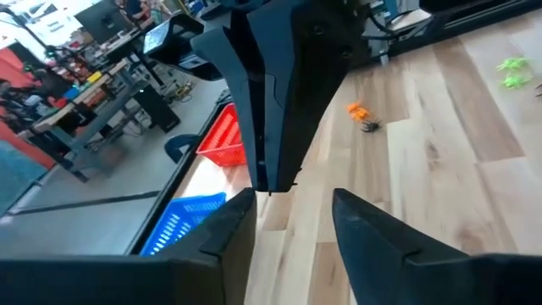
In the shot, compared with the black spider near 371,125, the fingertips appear lower.
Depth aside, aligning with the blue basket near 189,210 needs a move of 0.141 m to the left and 0.172 m down.
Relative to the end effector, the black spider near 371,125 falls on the right.
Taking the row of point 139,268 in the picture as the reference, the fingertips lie above it.
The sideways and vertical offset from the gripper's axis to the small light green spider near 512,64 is 0.323 m to the right and 0.044 m up.
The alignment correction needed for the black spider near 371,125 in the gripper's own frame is 0.140 m to the right and 0.047 m down.
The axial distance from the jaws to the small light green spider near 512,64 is 0.303 m.
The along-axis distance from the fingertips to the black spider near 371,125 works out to 0.316 m.
